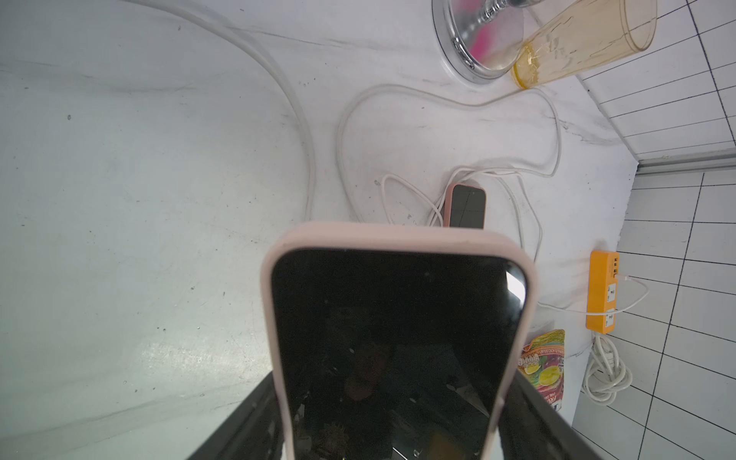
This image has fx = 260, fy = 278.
| camera depth of pixel (304, 410) (mm) | 79 |
| 3D dist pixel (304, 410) to pixel (505, 156) (mm) | 409 |
| excess range of pixel (426, 48) relative to pixel (81, 312) (mm) | 120 |
| depth at pixel (505, 156) (mm) | 390 |
| far object pixel (474, 102) vs pixel (355, 34) | pixel (474, 102) |
| pixel (634, 245) camera depth (mm) | 594 |
